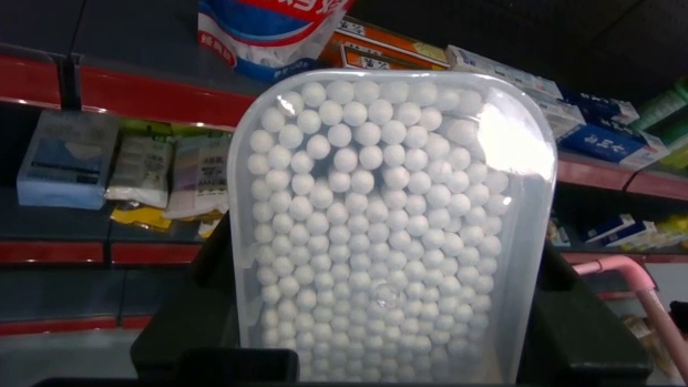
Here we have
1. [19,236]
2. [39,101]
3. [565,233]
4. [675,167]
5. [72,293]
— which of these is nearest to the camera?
[39,101]

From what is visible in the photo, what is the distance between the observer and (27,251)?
0.582 metres

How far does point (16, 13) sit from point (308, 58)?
252 mm

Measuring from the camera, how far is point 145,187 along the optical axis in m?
0.638

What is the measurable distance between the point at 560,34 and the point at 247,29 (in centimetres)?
68.7

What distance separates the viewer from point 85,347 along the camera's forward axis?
2.984 ft

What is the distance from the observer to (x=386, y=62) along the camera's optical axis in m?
0.415

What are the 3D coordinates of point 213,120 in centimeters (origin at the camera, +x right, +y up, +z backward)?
(-13.1, 7.2, -36.0)

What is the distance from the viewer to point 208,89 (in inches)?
13.56

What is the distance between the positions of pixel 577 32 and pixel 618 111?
0.745 feet

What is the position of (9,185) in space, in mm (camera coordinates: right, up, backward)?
(-551, 13, -588)

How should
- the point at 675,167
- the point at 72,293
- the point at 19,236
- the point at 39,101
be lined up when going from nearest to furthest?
the point at 39,101 → the point at 19,236 → the point at 675,167 → the point at 72,293

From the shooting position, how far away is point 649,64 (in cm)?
85.4

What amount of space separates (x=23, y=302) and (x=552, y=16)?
128.8 cm

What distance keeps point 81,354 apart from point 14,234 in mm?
496

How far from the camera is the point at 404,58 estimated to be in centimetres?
43.9

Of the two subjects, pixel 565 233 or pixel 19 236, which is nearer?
pixel 19 236

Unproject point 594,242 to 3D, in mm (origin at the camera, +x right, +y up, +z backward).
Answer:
(828, -162, -1234)

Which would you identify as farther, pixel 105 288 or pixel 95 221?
pixel 105 288

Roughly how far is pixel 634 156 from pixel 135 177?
2.784ft

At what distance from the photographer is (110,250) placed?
2.045 ft

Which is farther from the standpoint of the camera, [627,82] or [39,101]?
[627,82]

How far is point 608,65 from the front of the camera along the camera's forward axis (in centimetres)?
83.8
